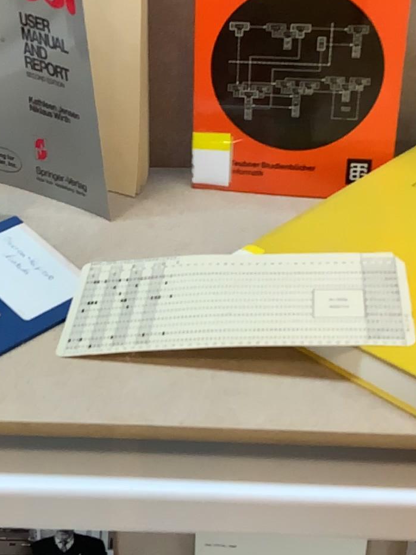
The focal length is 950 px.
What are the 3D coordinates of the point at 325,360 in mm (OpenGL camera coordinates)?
(61, -42, -506)

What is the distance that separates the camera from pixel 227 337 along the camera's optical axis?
51cm

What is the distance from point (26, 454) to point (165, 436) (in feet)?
0.24

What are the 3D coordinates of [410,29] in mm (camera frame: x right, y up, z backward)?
(143, 174, -666)

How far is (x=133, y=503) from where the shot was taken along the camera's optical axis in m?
0.50

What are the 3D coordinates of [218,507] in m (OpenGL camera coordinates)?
(0.00, -0.12, -0.50)

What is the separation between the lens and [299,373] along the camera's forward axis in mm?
507

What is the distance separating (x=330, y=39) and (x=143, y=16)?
5.3 inches

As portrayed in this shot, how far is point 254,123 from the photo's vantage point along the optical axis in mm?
664

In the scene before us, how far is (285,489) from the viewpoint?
1.61 ft

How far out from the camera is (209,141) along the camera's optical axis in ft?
2.20

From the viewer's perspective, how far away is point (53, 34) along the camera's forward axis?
60cm

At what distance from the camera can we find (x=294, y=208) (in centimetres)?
66

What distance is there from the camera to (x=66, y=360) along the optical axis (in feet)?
1.68
